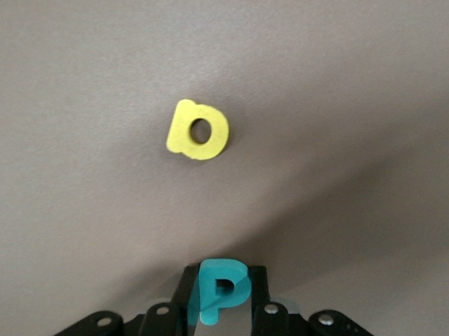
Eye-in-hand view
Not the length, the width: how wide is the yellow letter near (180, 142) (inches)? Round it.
1

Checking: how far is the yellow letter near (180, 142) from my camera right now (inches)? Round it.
6

